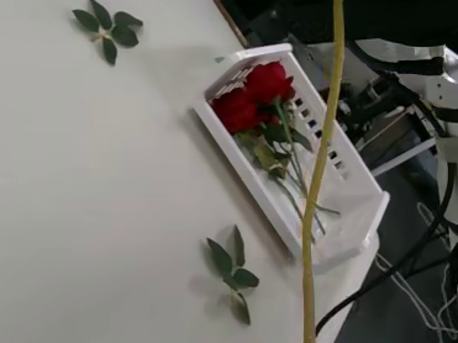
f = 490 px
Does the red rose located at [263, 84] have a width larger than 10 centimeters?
no
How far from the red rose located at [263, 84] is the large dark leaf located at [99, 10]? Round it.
27 centimeters
